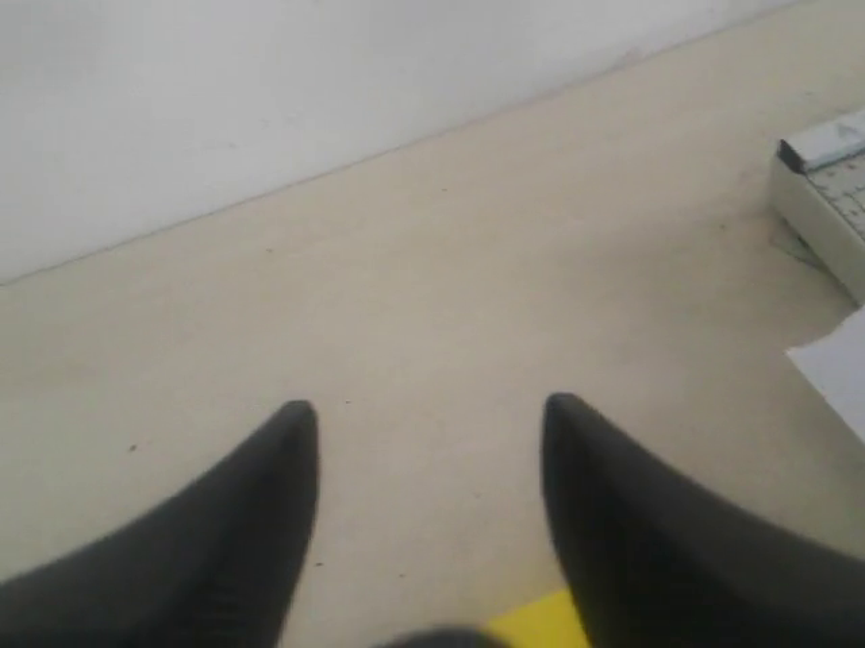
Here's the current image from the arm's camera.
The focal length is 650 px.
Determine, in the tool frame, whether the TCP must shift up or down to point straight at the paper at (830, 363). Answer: down
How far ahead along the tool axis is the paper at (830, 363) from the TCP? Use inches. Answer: 5.6in
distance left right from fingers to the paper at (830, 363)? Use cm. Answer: right: 17.2cm
